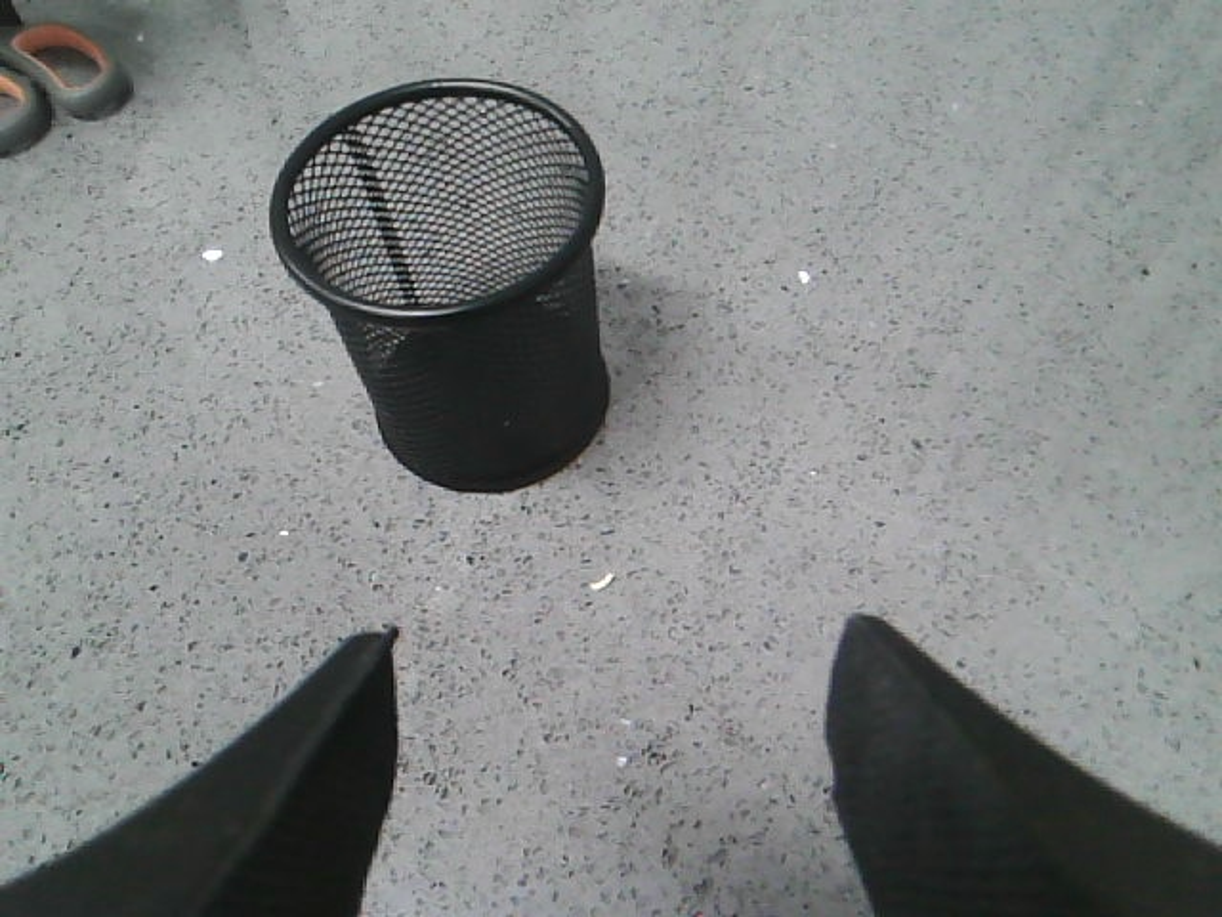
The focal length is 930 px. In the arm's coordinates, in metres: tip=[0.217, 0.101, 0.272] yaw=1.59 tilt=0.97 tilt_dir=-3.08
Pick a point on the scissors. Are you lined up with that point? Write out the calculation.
Scissors: at (31, 77)
Spot straight below the gripper: (662, 906)
Offset right in the image ~ -0.264 m
Offset up in the image ~ 0.340 m
Image right, in the arm's axes = (cos(yaw), sin(yaw)) = (cos(1.59), sin(1.59)) = (-0.019, 1.000)
Image up, in the arm's axes = (-sin(yaw), cos(yaw)) = (-1.000, -0.019)
Move = offset right * image right + offset up * image up = -0.264 * (-0.019, 1.000) + 0.340 * (-1.000, -0.019) = (-0.335, -0.270) m
Goal = tip + move = (0.217, 0.101) + (-0.335, -0.270) = (-0.118, -0.169) m
Length of the move = sqrt((-0.335)**2 + (-0.270)**2) = 0.430 m
Lined up (within 0.02 m)? 0.430 >= 0.02, so no
